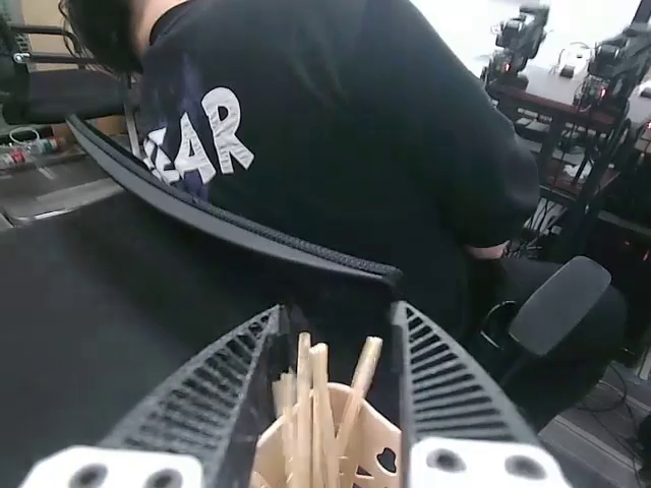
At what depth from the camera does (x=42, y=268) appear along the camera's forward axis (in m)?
0.449

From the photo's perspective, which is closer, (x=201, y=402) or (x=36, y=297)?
(x=201, y=402)

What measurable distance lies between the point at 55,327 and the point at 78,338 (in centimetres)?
2.5

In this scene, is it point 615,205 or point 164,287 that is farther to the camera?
point 615,205

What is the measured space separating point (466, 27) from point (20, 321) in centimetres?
165.1

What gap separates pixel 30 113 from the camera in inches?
53.16

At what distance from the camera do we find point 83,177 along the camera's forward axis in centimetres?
161.2

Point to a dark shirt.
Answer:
(336, 133)

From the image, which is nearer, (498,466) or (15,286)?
(498,466)

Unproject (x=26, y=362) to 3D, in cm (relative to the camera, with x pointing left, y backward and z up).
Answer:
(23.3, -36.8, -10.0)

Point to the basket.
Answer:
(356, 451)

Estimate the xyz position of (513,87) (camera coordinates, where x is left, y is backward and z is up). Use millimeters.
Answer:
(-521, -1250, 402)

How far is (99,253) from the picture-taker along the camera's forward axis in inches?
18.61

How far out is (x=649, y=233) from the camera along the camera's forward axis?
1291mm

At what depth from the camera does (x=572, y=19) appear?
148.0 centimetres

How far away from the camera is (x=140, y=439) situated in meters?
0.082

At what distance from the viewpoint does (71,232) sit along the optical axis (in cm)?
49.4

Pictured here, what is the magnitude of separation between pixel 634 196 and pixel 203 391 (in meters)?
1.490

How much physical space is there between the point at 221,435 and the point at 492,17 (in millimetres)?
1760
